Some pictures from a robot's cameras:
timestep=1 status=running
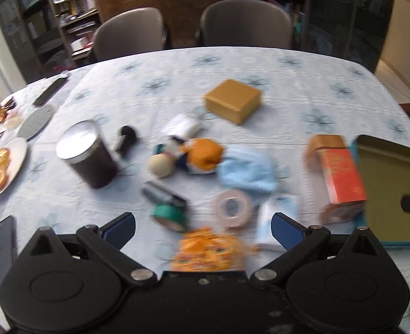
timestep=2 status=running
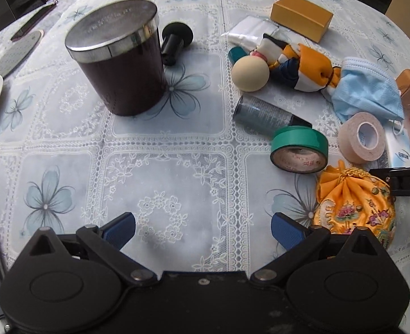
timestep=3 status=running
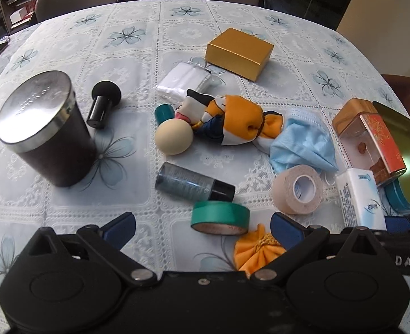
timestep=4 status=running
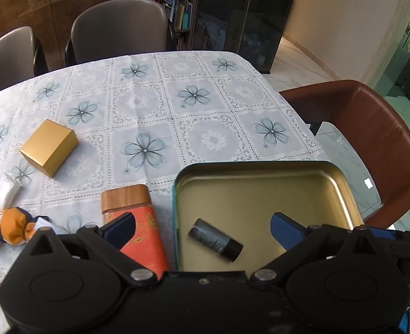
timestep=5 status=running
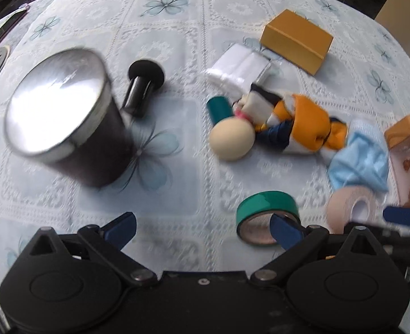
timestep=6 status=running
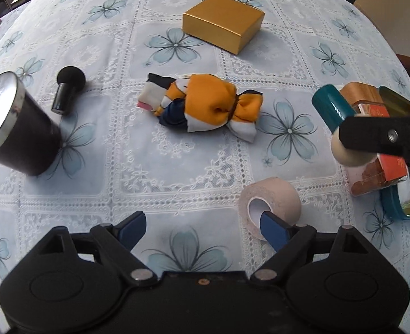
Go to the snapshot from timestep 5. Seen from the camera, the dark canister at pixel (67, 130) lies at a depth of 0.092 metres.
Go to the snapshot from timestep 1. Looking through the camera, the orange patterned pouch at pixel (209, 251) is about 0.226 metres away.
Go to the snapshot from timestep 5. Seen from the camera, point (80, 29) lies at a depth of 0.249 metres.
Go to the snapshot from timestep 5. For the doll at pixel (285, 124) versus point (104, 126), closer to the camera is point (104, 126).
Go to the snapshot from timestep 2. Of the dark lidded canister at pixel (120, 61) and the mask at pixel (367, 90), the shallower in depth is the dark lidded canister.
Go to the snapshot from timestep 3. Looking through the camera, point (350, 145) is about 0.272 metres away.
